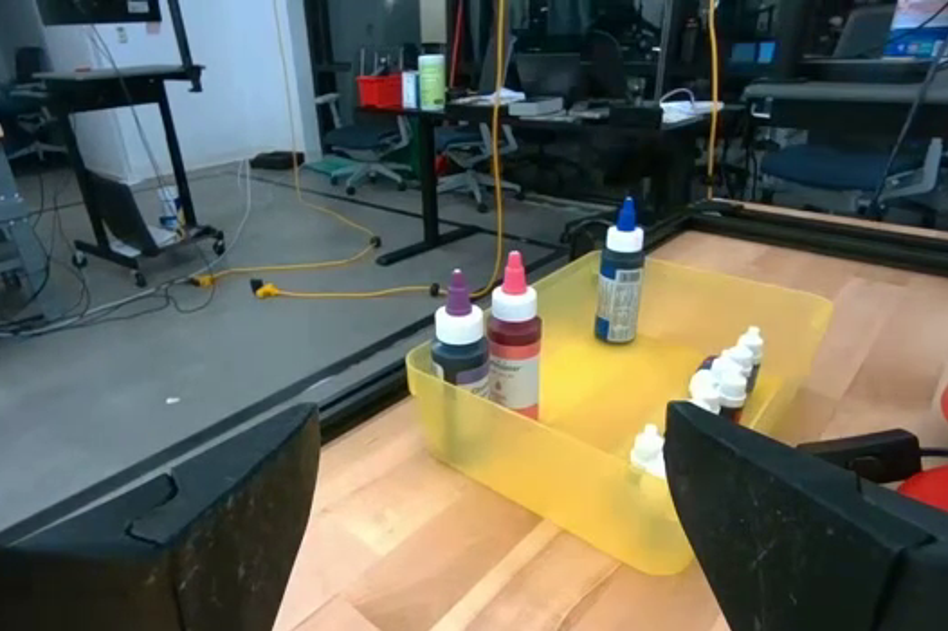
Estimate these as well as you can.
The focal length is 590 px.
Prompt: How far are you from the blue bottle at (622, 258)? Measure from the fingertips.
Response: 38.5cm

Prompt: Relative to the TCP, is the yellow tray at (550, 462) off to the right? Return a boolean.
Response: true

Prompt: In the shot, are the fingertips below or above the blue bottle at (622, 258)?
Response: below

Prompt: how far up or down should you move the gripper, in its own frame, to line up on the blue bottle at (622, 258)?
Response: 4.9cm down

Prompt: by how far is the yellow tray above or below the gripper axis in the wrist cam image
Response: 11.2cm down

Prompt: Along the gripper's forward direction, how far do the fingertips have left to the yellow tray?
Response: 16.4cm

